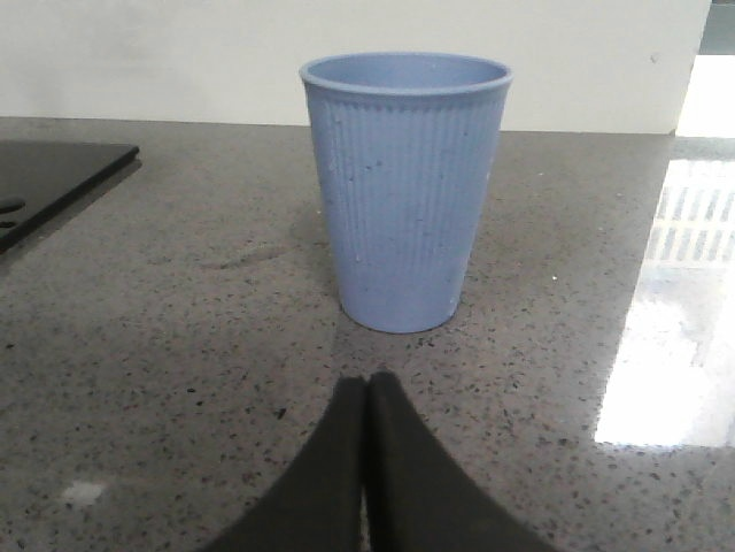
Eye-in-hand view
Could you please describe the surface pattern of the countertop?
The countertop has a speckled, stone-like pattern with small dark flecks.

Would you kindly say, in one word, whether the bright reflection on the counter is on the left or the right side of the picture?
Right

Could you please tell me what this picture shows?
A blue cup with vertical ridges stands on a shiny speckled countertop, with a dark gripper at the bottom of the view and a flat black object at the left edge.

Depth estimate for the pale blue ribbed cup located at (404, 190), please. Tell me briefly.
Its depth is about 20.8 centimetres.

Now find how far the pale blue ribbed cup located at (404, 190) is from the spot at pixel (92, 472). Tell me briefly.
Just about 14.2 centimetres.

